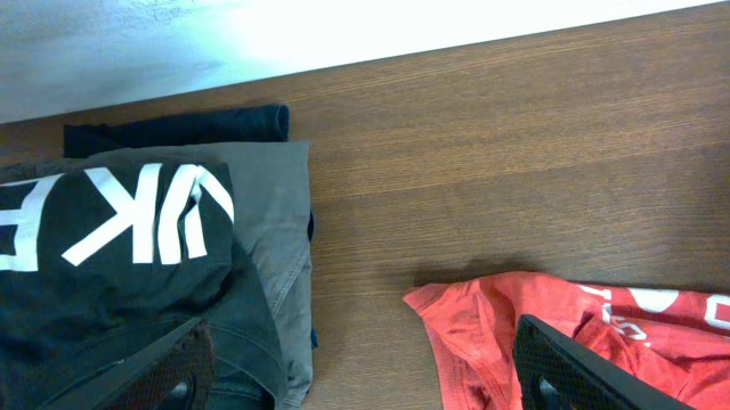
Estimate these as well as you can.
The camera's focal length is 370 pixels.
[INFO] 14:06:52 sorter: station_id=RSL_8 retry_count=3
the depth at pixel (347,156)?
Answer: 39 centimeters or so.
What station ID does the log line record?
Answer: The log line records the station ID RSL_8.
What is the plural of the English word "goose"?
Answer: The plural of "goose" is "geese".
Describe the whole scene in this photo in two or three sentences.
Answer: A wooden surface holds a pile of dark and grey clothes on the left and a rumpled red piece of clothing with white lettering at the lower right. Two dark gripper fingers reach in from the bottom edge. A pale, smooth surface is visible beyond the wood at the top.
Which object lies further away from the lens, pixel (148,197) or pixel (374,195)?
Answer: The more distant is pixel (374,195).
What's the depth of the grey garment at pixel (283,216) in this frame?
Answer: 32 centimeters.
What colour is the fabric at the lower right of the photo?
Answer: The fabric at the lower right is red.
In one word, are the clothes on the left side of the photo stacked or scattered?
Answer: Stacked
